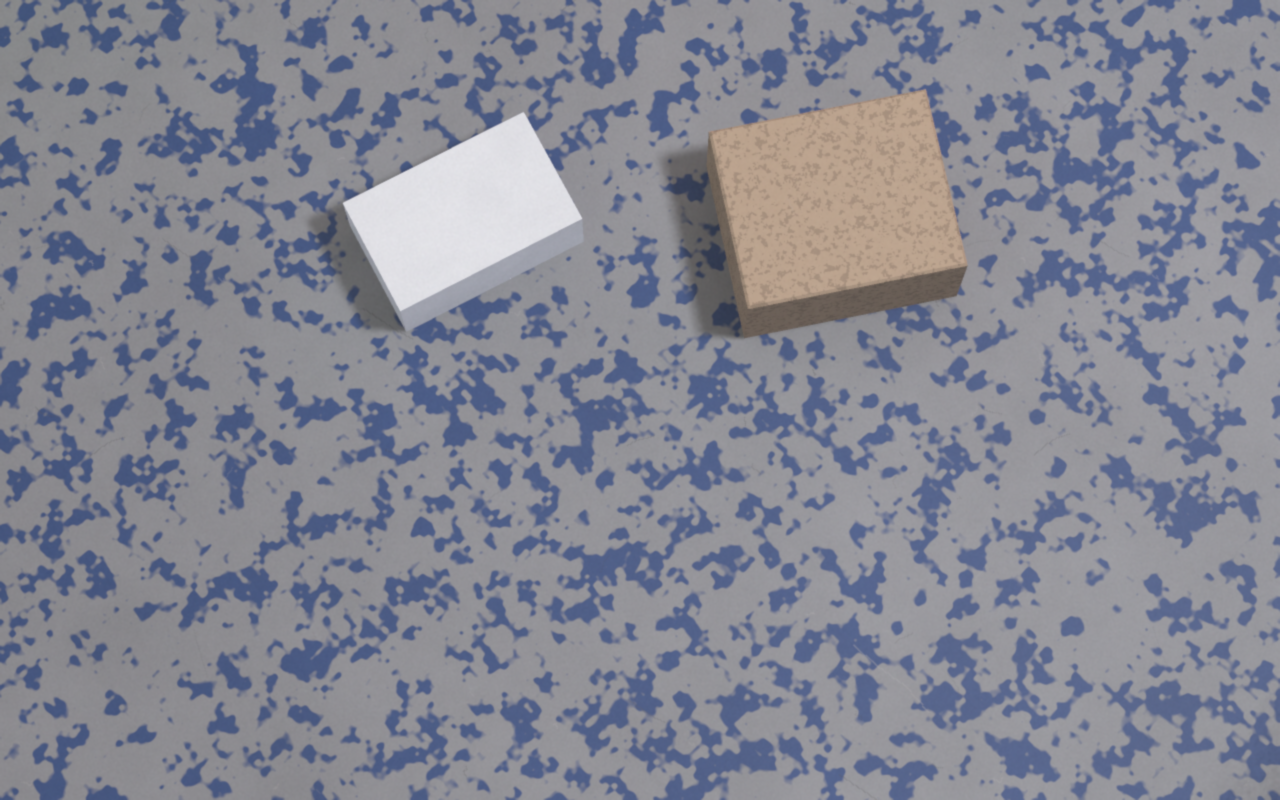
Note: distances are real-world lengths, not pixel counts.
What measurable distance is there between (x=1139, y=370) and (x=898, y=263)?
0.086m

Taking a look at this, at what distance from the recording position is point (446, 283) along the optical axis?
0.918 meters

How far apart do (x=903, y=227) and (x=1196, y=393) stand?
0.105 metres

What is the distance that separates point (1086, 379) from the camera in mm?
936

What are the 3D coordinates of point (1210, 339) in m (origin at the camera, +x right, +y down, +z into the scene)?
(0.173, -0.018, 0.939)

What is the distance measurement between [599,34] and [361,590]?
188 mm

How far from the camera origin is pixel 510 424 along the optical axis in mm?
933

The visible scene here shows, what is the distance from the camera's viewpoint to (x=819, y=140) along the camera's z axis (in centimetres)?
91.7

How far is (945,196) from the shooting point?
2.995 feet

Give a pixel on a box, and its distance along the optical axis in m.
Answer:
[835,213], 0.912 m

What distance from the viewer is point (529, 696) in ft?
2.998

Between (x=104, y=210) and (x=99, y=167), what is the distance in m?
0.014

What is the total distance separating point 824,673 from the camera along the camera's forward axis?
0.915m

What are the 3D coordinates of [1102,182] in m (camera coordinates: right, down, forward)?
(0.142, -0.067, 0.951)

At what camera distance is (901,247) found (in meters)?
0.909
